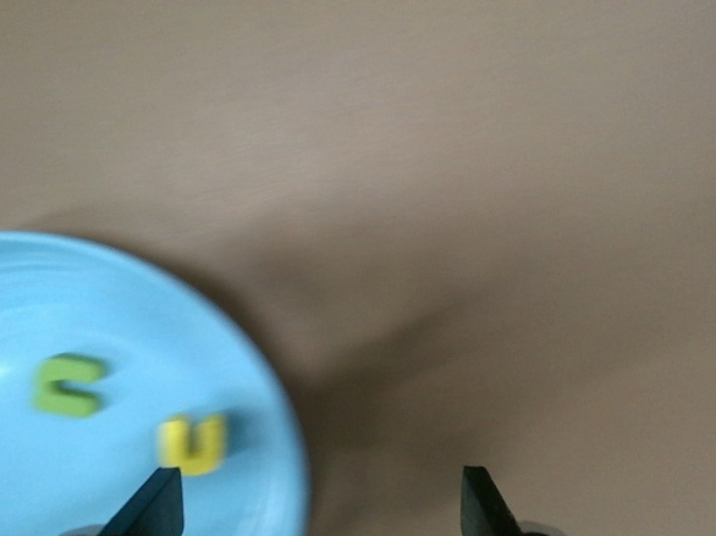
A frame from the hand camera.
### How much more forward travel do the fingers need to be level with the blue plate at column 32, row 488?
2.8 centimetres

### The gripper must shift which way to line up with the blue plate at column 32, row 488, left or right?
Left

